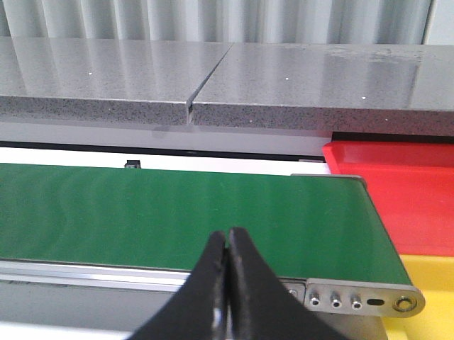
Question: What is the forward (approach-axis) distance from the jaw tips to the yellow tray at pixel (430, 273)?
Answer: 6.8 inches.

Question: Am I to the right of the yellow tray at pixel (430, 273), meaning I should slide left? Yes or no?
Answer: no

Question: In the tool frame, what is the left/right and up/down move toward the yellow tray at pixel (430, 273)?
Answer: Right: 7.3 inches, then down: 5.5 inches.

